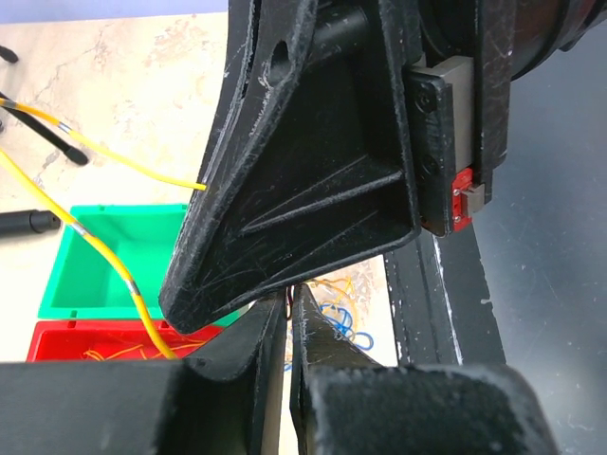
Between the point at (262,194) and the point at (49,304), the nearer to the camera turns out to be the point at (262,194).
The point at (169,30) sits 0.61 meters from the camera.
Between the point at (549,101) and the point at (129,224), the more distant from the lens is the point at (549,101).
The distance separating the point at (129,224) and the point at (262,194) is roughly 0.36 meters.
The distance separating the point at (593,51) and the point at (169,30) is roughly 0.67 meters.
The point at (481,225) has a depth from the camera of 0.45 meters.
